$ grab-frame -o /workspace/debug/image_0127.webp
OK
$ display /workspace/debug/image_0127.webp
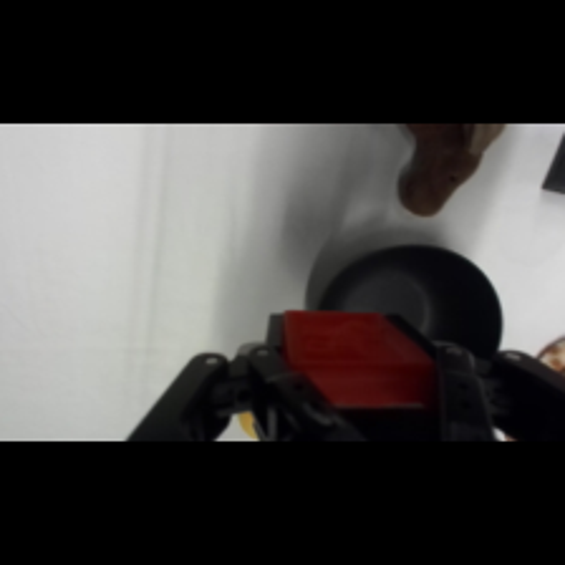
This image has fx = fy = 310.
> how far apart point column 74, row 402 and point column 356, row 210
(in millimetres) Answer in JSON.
{"answer_mm": 396}
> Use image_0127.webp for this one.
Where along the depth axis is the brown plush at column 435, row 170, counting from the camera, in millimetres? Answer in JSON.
{"answer_mm": 262}
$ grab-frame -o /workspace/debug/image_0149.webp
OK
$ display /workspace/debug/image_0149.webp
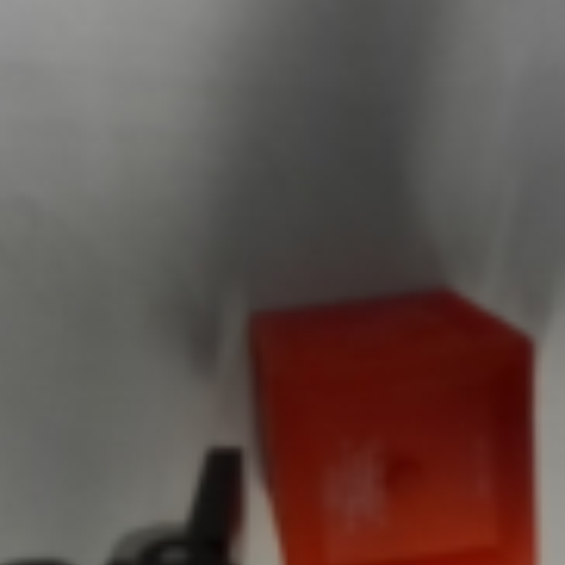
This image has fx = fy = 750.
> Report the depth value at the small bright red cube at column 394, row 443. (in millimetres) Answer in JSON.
{"answer_mm": 149}
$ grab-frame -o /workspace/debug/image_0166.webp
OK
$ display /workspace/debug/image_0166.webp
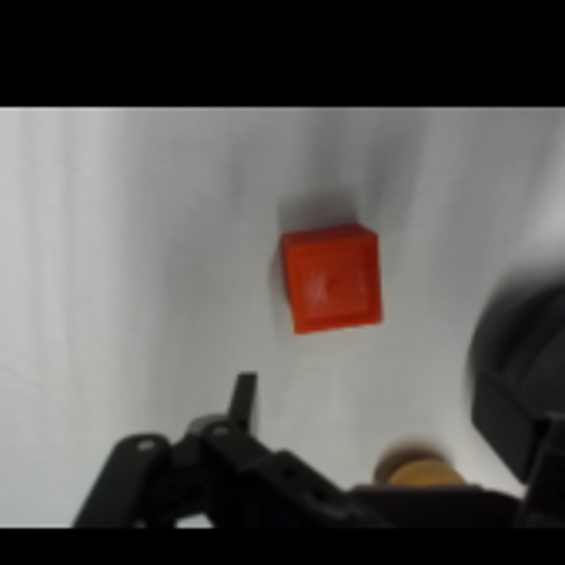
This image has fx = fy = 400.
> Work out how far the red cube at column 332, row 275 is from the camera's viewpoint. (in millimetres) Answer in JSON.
{"answer_mm": 241}
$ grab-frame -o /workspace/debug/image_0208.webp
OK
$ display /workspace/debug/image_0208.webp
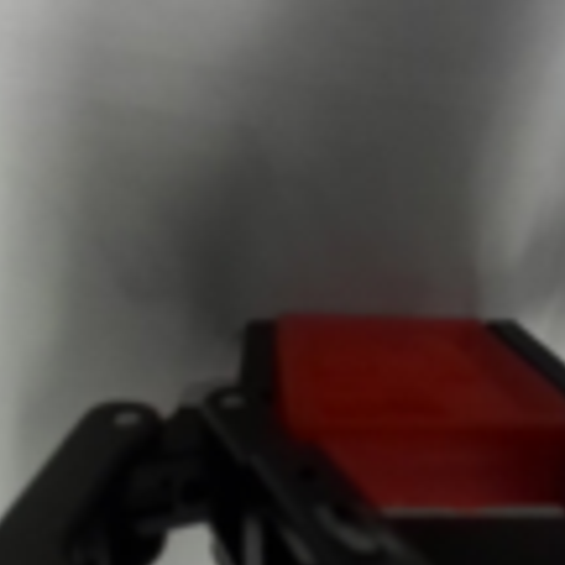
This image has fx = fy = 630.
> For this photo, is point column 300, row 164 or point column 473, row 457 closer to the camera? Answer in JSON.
{"answer": "point column 473, row 457"}
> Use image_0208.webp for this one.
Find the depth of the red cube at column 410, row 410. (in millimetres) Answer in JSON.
{"answer_mm": 108}
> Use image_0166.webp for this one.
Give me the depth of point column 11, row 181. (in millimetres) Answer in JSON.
{"answer_mm": 278}
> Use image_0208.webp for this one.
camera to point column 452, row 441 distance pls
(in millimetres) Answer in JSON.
{"answer_mm": 105}
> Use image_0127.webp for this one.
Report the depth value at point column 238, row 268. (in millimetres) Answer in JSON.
{"answer_mm": 327}
